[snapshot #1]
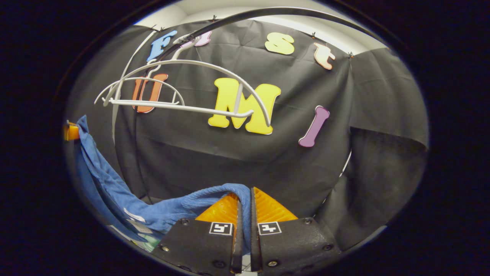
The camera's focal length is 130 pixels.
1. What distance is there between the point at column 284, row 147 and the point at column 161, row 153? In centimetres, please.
75.1 centimeters.
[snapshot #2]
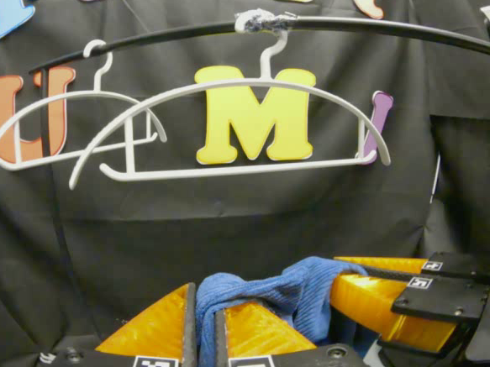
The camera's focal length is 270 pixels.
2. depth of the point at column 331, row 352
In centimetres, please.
6.9 centimeters.
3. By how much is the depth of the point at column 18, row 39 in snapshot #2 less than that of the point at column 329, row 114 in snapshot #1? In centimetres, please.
23.5 centimeters.
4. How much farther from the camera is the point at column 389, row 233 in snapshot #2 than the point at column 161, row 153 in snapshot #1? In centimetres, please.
21.3 centimeters.
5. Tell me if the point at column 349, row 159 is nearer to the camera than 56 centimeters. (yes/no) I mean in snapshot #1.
No.
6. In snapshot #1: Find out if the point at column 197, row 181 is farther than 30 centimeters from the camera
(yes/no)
Yes.
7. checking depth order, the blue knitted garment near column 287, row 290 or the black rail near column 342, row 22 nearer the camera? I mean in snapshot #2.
The blue knitted garment.
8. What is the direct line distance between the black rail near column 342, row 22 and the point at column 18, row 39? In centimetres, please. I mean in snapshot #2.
77.9 centimeters.
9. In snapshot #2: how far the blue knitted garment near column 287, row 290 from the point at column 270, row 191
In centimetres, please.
63.9 centimeters.
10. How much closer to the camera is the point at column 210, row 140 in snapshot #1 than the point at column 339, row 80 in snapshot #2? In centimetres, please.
10.0 centimeters.
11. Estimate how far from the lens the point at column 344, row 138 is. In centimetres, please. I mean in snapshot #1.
70.0 centimeters.
